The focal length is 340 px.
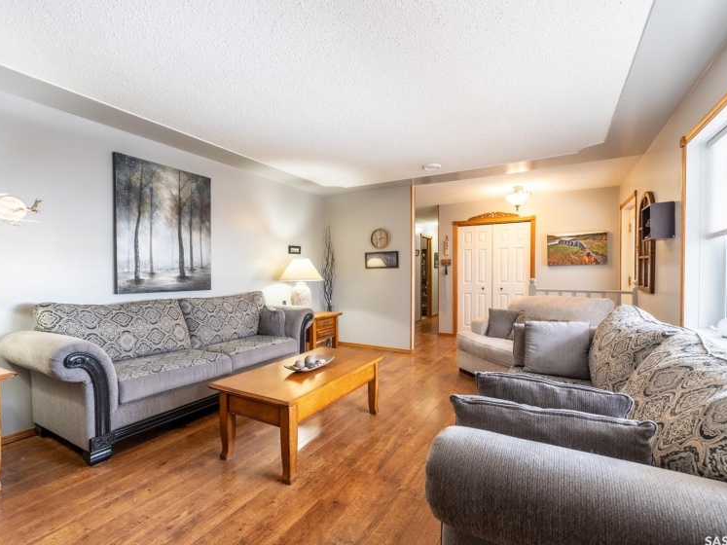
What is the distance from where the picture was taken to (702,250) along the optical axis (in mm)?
2169

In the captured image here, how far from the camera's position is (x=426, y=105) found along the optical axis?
7.75 feet

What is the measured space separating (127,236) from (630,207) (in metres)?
5.56

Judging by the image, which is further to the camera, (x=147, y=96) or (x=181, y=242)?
(x=181, y=242)

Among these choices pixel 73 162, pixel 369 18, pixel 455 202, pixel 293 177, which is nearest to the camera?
pixel 369 18

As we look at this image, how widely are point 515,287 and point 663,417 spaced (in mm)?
4831

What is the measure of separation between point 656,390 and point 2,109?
13.0 ft

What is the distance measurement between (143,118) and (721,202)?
13.1 ft

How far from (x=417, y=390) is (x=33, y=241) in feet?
10.8

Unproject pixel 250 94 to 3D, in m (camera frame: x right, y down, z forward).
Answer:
(-0.74, -1.18, 2.25)

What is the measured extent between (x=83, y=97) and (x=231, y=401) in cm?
229

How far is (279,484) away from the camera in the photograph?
1.85 m

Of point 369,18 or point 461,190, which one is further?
point 461,190

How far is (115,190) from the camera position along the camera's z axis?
2.92 metres

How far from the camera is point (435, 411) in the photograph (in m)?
2.77

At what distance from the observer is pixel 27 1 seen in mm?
1493

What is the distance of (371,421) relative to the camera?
8.52 ft

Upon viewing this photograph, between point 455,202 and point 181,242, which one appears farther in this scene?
point 455,202

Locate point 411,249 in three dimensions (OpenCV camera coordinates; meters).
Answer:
(0.68, -0.33, 4.75)

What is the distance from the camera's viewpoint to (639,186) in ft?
11.7

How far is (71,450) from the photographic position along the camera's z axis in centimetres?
224

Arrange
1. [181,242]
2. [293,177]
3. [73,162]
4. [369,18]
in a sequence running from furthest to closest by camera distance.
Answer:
1. [293,177]
2. [181,242]
3. [73,162]
4. [369,18]

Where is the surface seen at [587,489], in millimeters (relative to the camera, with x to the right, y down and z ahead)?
(433, 418, 639)
